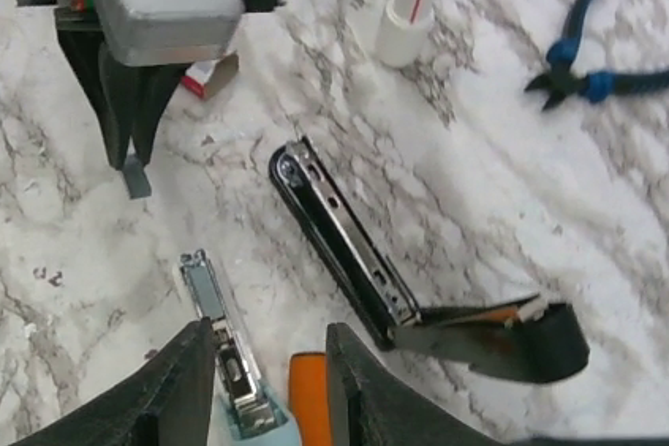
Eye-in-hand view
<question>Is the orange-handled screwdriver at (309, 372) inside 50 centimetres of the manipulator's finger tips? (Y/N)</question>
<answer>Y</answer>
